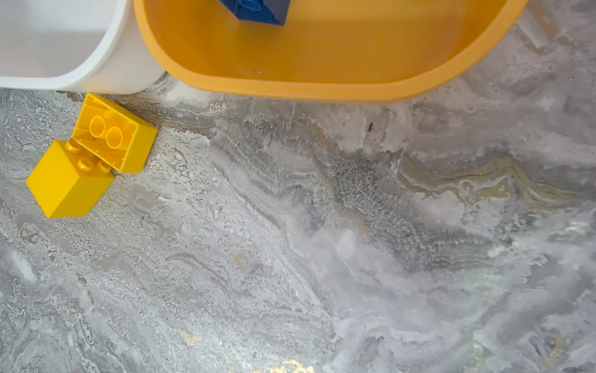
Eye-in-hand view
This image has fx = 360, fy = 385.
the depth at pixel [177, 169]? No need to be exact.

23 cm

Checking: how far is pixel [485, 184] from my camera right now? No need to be exact.

19 cm

how far is it pixel [545, 299] to pixel [485, 184]
No need to be exact.

6 cm

Length of the straight line joining pixel [433, 25] and pixel [419, 106]? No need to be exact.

4 cm

How far is pixel [433, 25] from where the picture was taken? No need to be exact.

19 cm

Camera distance of pixel [419, 106]? No need to be exact.

19 cm

Checking: how far is pixel [384, 60] from my camera right now? No need to be exact.

19 cm

